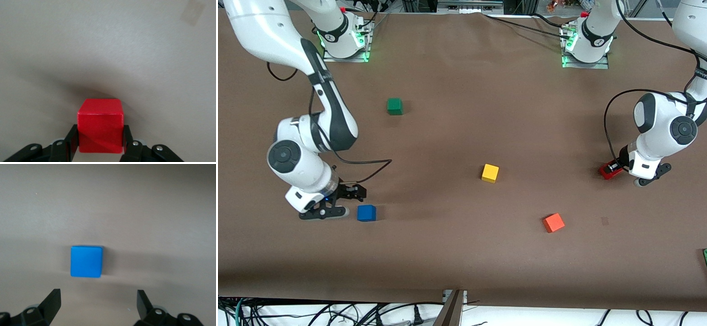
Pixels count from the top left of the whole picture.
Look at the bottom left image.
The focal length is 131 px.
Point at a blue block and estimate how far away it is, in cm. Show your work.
Pixel: (86, 261)
Opposite edges: (70, 260), (102, 262)
Size in the image = sqrt((102 - 70)^2 + (262 - 260)^2) = 32 px
Real size ≈ 5.0 cm
Distance from the camera = focal length * real size / size in the image = 131 * 5.0 / 32 = 20.5 cm
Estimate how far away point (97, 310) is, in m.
0.262
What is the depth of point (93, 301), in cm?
26.1
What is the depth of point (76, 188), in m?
0.248
